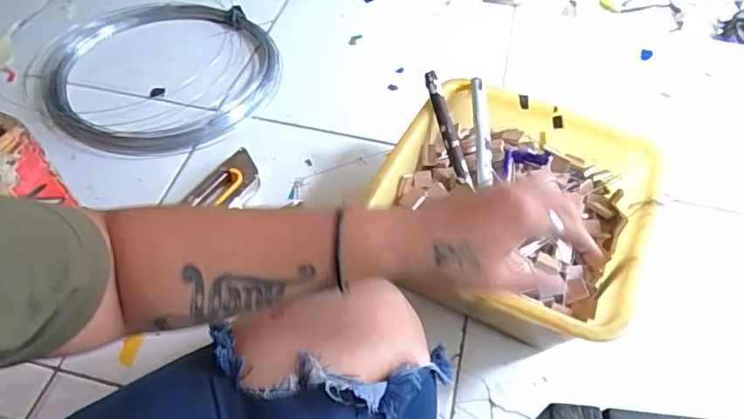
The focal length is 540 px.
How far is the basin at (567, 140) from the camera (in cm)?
60.1
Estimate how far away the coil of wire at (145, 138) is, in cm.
81.0
